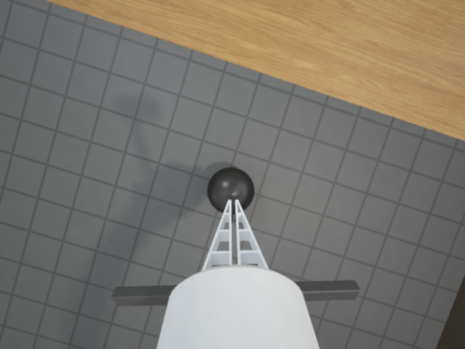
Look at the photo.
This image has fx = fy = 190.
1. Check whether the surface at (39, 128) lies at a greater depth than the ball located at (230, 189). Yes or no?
Yes
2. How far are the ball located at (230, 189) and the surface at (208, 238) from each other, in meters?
0.116
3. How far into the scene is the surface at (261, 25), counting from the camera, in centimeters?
107.0
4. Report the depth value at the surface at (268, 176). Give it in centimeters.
30.1
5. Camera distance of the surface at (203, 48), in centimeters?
107.3
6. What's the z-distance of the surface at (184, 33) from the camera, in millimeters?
1068
